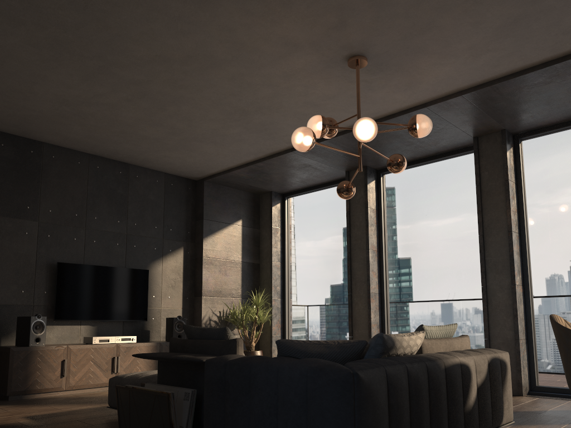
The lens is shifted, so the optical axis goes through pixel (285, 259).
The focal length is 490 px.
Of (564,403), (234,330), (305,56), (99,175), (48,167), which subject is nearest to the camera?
(305,56)

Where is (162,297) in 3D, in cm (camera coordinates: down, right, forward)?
(56, -179, 718)

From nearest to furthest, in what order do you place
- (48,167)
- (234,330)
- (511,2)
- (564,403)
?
(511,2), (564,403), (48,167), (234,330)

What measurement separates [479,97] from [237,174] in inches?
143

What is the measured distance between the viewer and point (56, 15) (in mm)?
3641

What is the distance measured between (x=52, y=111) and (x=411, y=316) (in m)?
5.00

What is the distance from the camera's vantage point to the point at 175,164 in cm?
706

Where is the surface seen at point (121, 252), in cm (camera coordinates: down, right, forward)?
(-9, -226, 677)

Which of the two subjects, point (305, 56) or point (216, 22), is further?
point (305, 56)

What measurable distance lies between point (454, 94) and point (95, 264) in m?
4.80

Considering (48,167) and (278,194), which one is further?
(278,194)

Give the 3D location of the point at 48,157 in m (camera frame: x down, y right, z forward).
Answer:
(-1.27, -2.97, 6.18)

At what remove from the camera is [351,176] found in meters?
7.20

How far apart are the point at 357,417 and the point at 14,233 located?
5136 mm

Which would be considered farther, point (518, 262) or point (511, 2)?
point (518, 262)

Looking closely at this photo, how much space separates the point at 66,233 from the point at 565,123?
6.07 m

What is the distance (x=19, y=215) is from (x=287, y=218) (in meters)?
4.09

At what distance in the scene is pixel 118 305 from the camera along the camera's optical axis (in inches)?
259

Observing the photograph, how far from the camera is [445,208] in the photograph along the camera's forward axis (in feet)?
21.1

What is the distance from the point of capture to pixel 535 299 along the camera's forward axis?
557cm

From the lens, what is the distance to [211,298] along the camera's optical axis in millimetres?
7579

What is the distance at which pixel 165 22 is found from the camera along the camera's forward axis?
12.2ft

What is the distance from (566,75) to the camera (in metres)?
4.47
